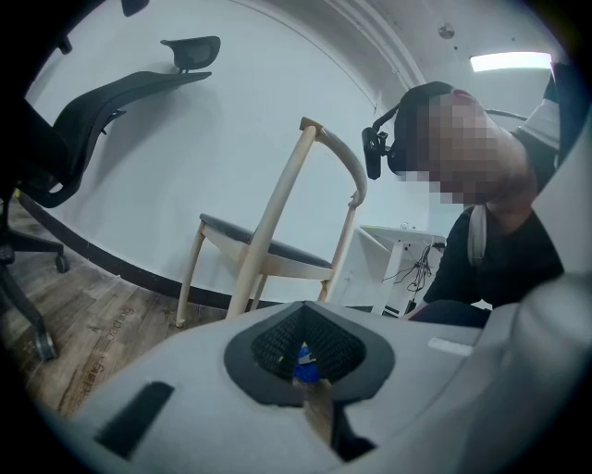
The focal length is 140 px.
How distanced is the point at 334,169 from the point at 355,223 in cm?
43.5

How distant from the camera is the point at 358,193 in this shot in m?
0.41

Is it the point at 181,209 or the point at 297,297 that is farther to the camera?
the point at 297,297

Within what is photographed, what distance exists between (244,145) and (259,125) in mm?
153

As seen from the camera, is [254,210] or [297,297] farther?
[297,297]

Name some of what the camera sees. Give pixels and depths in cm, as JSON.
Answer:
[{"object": "chair", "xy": [272, 249], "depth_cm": 24.5}]

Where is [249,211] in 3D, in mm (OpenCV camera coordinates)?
(-237, -116, 646)

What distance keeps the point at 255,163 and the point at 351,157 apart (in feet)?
1.69

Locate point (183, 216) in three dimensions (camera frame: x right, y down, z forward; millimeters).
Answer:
(-497, -84, 503)

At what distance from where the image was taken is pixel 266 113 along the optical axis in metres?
0.62

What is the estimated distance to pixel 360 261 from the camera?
1.13 meters

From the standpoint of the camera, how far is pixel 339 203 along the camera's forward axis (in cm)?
93.4

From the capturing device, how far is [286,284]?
31.24 inches

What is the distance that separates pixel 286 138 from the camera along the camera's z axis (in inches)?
27.34

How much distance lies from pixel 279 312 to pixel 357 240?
109.8 cm

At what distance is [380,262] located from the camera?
132.2 cm

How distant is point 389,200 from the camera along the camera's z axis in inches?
50.20

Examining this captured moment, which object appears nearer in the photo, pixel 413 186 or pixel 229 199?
pixel 229 199
